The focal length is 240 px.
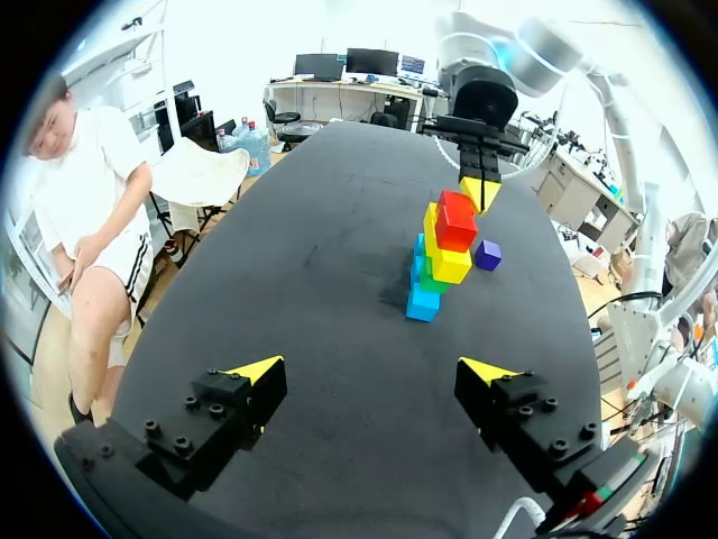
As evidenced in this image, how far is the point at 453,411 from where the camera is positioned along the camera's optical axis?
20.5cm

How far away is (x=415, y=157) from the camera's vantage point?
557mm

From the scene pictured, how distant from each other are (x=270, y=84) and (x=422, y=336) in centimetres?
294.4

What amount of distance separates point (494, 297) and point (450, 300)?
0.074 m

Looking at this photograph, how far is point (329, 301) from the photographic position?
10.74 inches

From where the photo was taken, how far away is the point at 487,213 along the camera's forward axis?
436 millimetres

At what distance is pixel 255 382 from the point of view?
7.5 cm

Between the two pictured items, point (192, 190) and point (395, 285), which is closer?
point (395, 285)

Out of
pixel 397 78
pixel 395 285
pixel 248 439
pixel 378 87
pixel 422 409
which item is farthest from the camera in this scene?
pixel 397 78

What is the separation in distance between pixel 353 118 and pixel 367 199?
9.845 ft

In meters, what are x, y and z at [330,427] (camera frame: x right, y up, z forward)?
(-0.037, -0.143, 0.187)

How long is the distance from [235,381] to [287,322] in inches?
7.35

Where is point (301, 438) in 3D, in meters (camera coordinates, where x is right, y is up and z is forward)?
(-0.064, -0.153, 0.176)

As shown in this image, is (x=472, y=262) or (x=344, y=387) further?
(x=472, y=262)

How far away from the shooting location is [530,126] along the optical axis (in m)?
1.781

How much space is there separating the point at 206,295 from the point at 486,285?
0.385m

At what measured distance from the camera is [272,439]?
17.0cm

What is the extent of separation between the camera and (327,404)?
20.1cm

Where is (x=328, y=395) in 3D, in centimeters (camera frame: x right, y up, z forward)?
(-4.1, -11.8, 20.7)

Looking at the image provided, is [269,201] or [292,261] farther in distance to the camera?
[269,201]

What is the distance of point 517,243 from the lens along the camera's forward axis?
39.2 cm

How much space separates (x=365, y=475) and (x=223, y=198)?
118.5cm

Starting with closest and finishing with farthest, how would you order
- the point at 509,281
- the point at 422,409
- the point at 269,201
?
the point at 422,409 < the point at 509,281 < the point at 269,201
